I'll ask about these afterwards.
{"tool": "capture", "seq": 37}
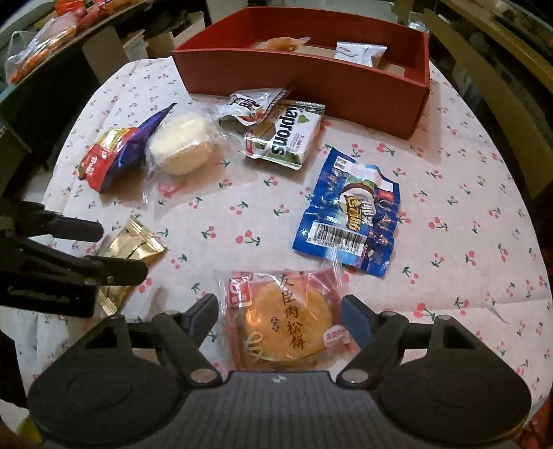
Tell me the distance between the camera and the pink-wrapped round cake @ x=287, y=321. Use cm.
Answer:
12.4
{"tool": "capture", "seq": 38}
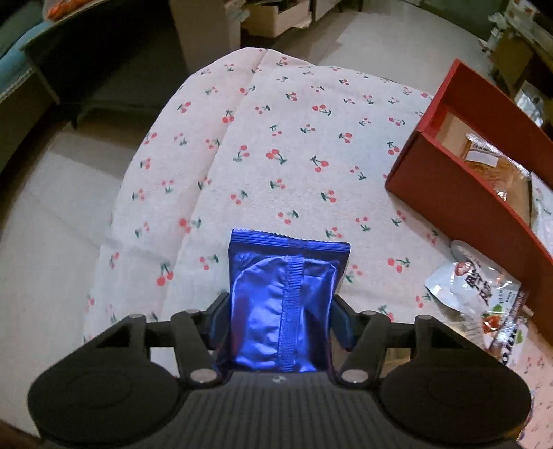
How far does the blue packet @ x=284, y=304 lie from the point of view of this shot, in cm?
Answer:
12.7
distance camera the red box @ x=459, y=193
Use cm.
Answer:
14.0
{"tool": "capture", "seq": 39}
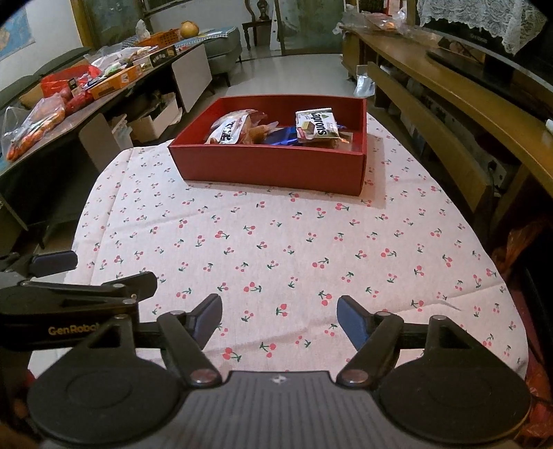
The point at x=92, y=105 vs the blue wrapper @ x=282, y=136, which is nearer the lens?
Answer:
blue wrapper @ x=282, y=136
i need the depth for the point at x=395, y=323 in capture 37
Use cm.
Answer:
8.5
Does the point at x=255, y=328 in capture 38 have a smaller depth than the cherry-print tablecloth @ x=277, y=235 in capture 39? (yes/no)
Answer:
Yes
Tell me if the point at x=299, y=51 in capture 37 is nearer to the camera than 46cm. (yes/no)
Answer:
Yes
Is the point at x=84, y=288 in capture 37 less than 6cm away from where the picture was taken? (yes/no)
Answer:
No
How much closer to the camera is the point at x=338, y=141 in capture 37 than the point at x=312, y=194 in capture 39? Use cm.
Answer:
11.6
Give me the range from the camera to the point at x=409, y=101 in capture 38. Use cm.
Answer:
23.7
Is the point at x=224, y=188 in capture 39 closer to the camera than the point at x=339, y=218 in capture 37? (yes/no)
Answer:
No
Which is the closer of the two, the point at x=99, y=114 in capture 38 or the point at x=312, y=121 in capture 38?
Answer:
point at x=312, y=121 in capture 38
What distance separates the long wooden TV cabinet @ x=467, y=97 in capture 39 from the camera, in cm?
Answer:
28.8
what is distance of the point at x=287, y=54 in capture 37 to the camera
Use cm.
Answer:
19.1
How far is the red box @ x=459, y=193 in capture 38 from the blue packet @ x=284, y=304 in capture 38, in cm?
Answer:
13.5
